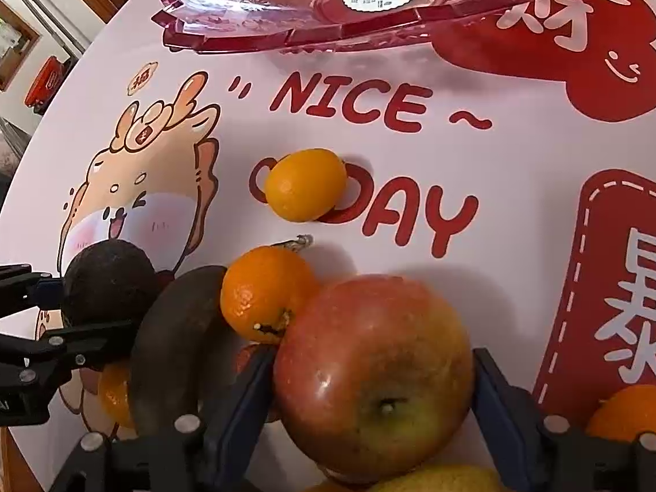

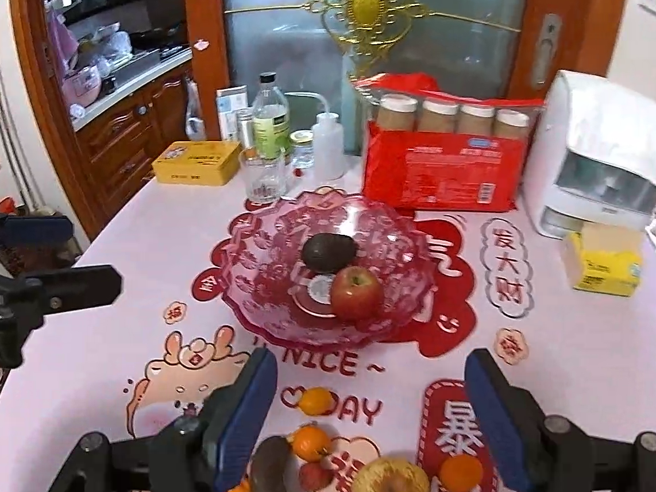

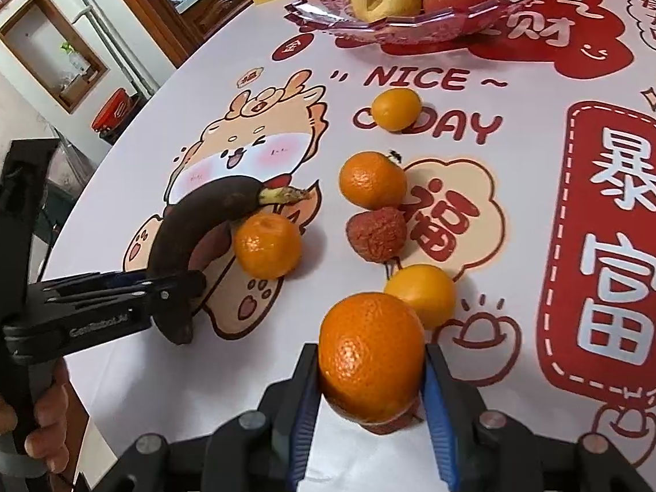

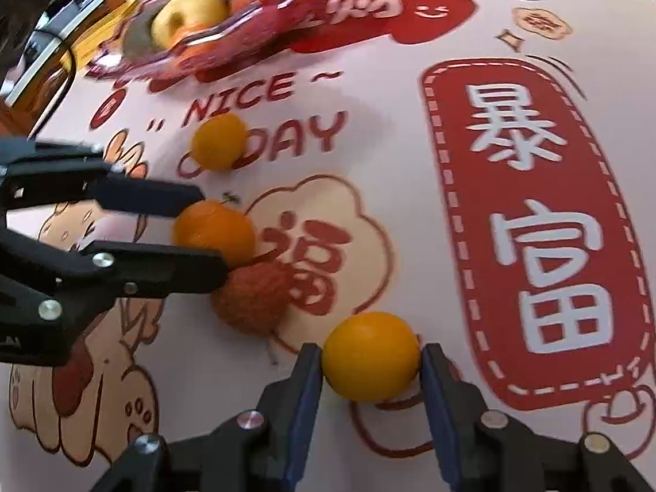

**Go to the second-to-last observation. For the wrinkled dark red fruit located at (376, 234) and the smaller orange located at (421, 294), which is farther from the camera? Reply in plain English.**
I think the wrinkled dark red fruit.

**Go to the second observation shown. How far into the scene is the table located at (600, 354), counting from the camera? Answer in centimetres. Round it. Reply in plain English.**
About 42 cm.

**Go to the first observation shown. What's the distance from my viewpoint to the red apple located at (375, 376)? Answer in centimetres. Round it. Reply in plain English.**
The depth is 9 cm.

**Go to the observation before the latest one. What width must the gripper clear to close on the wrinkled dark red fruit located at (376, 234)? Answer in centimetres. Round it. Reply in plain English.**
My estimate is 3 cm.

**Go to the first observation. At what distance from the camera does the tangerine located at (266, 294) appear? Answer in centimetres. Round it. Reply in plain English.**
About 12 cm from the camera.

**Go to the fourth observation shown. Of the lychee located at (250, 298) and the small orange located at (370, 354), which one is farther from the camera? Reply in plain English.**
The lychee, it's more distant.

